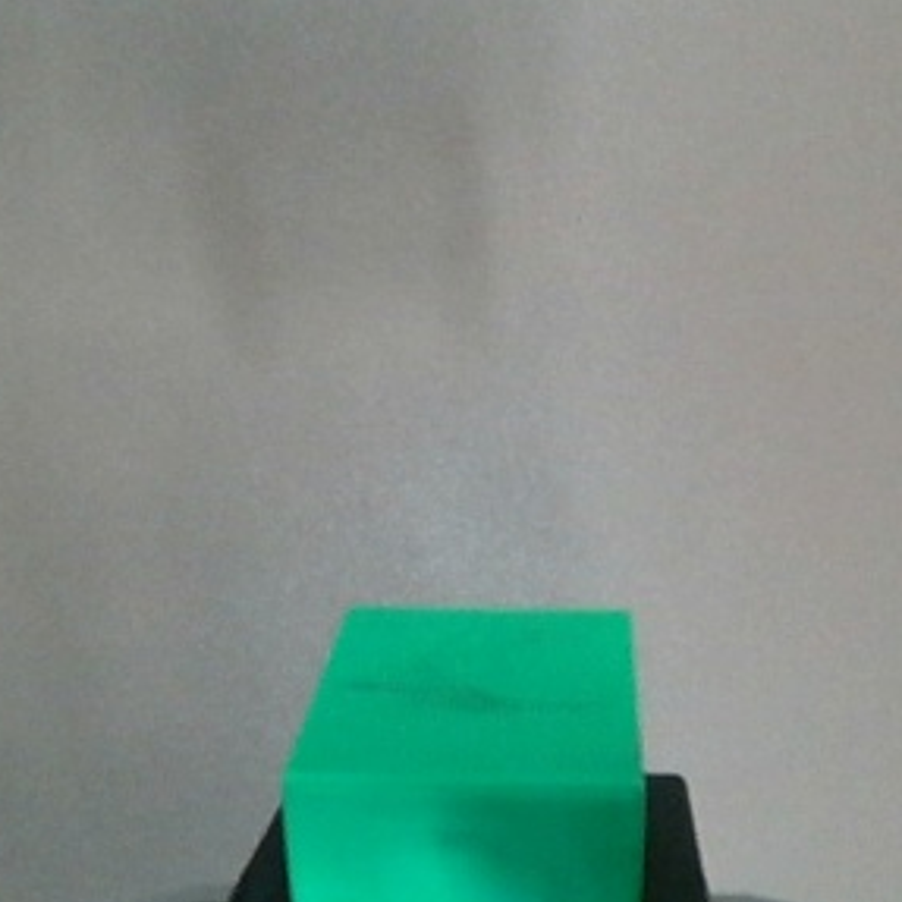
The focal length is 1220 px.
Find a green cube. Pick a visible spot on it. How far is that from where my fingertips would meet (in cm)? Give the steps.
Where the fingertips would meet: pixel (489, 895), depth ~ 16.4 cm
Green cube: pixel (463, 784), depth ~ 11.5 cm
Forward = object depth - fingertip depth = 11.5 - 16.4 = -4.9 cm
Right of the fingertips ~ 0.1 cm
Down from the fingertips ~ -2.9 cm
Distance = sqrt(forward**2 + right**2 + down**2) = sqrt((-4.9)**2 + 0.1**2 + (-2.9)**2) = 5.7 cm
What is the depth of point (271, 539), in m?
0.258
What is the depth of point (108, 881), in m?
0.276
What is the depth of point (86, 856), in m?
0.273
